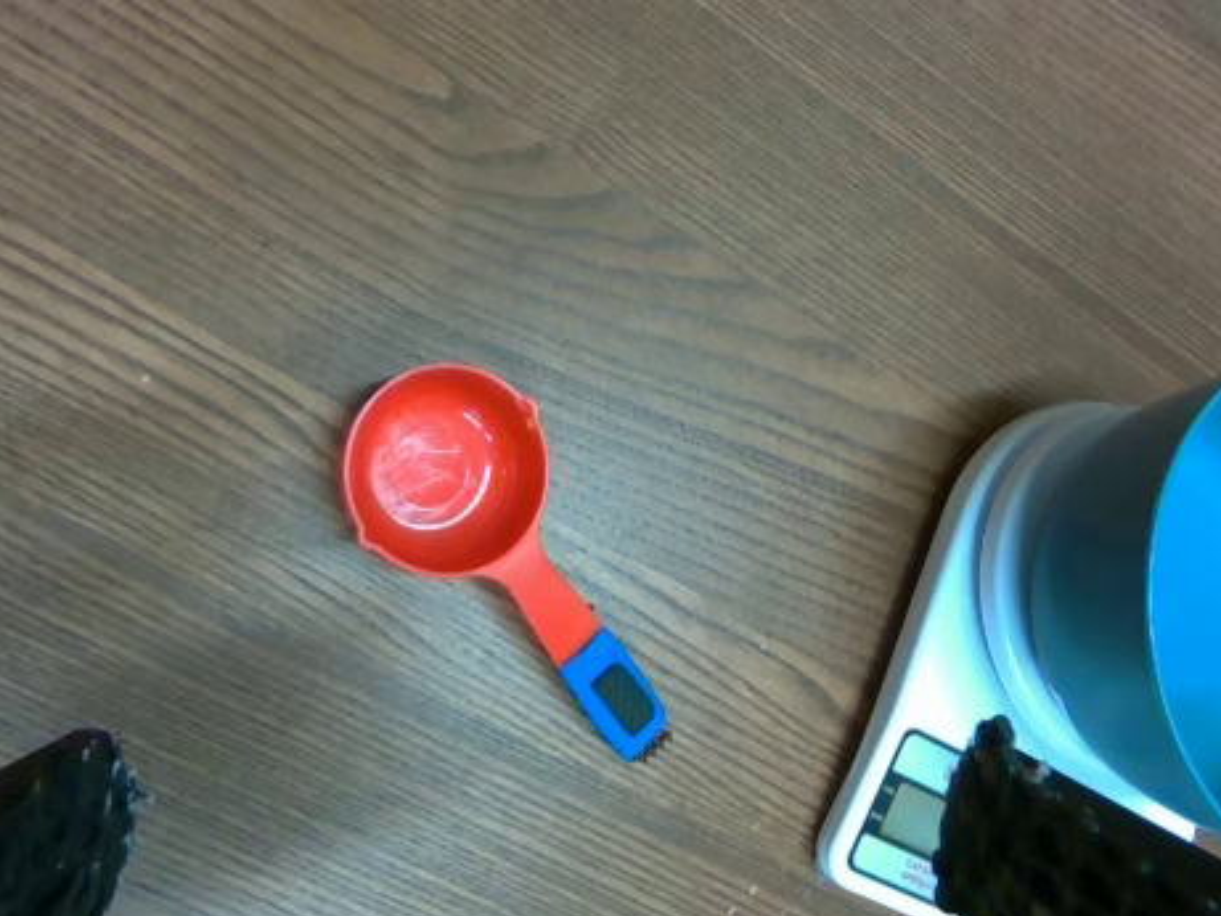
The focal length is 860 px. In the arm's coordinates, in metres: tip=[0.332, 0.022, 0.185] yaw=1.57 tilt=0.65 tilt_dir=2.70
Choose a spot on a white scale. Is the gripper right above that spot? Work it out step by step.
White scale: at (962, 679)
Going straight down, the gripper lands at: (361, 648)
Error right in the picture ≈ 0.215 m
Error up in the picture ≈ -0.012 m
Picture right, in the arm's axes = (cos(yaw), sin(yaw)) = (cos(1.57), sin(1.57)) = (0.001, 1.000)
Picture up, in the arm's axes = (-sin(yaw), cos(yaw)) = (-1.000, 0.001)
Move = error right * picture right + error up * picture up = 0.215 * (0.001, 1.000) + (-0.012) * (-1.000, 0.001) = (0.012, 0.215) m
Goal = tip + move = (0.332, 0.022) + (0.012, 0.215) = (0.344, 0.237) m
Distance to move = sqrt(0.012^2 + 0.215^2) = 0.215 m
Lined up (within 0.02 m)? 0.215 >= 0.02, so no
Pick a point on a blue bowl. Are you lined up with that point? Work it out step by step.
Blue bowl: at (1217, 528)
Going straight down, the gripper lands at: (361, 648)
Error right in the picture ≈ 0.320 m
Error up in the picture ≈ 0.045 m
Picture right, in the arm's axes = (cos(yaw), sin(yaw)) = (cos(1.57), sin(1.57)) = (0.001, 1.000)
Picture up, in the arm's axes = (-sin(yaw), cos(yaw)) = (-1.000, 0.001)
Move = error right * picture right + error up * picture up = 0.320 * (0.001, 1.000) + 0.045 * (-1.000, 0.001) = (-0.045, 0.320) m
Goal = tip + move = (0.332, 0.022) + (-0.045, 0.320) = (0.287, 0.342) m
Distance to move = sqrt((-0.045)^2 + 0.320^2) = 0.323 m
Lined up (within 0.02 m)? 0.323 >= 0.02, so no
